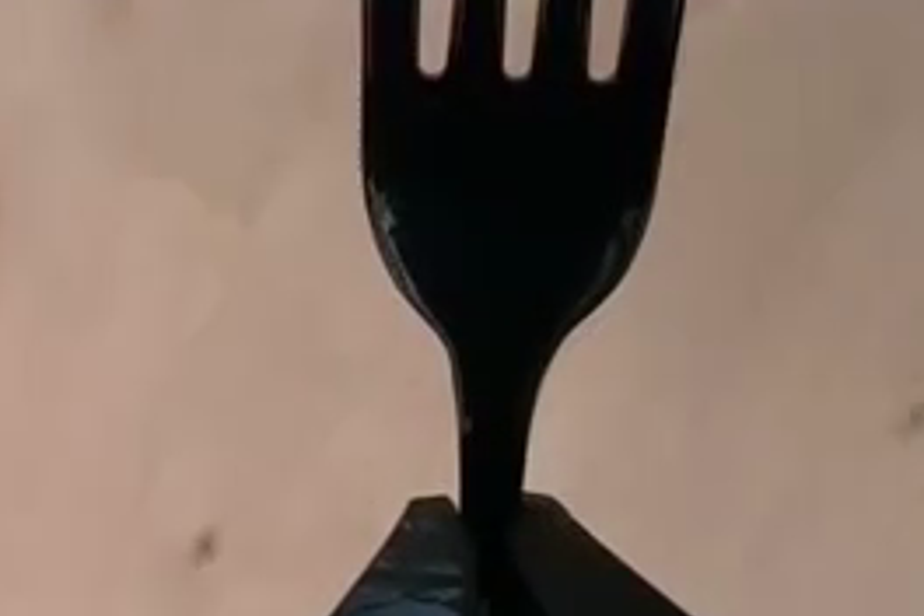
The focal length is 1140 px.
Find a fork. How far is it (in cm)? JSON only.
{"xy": [509, 155], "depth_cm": 9.9}
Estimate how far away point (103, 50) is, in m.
0.186
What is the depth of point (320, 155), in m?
0.180
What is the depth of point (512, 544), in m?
0.094
